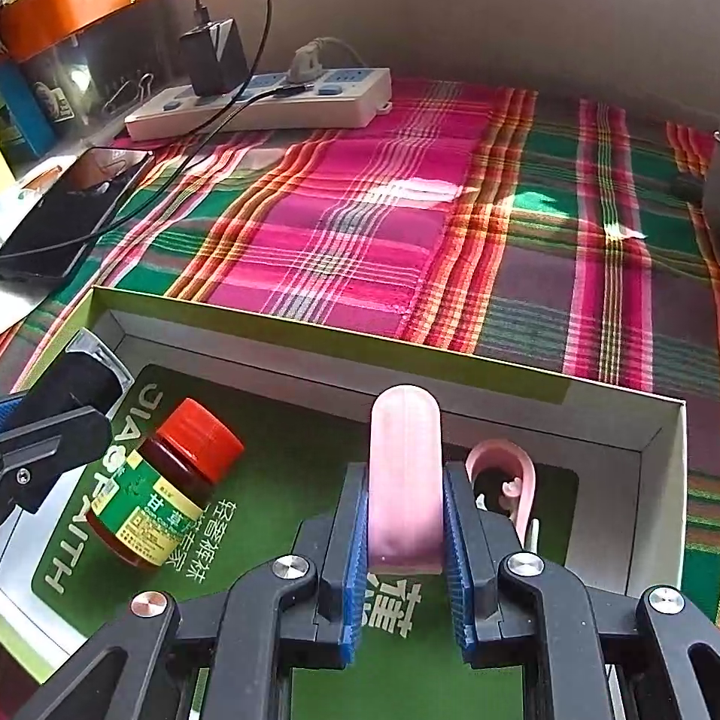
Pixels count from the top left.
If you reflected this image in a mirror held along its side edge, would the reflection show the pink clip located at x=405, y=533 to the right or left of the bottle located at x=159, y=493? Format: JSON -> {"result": "left"}
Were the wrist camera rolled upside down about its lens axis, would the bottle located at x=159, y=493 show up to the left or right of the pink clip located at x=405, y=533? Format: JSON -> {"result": "right"}
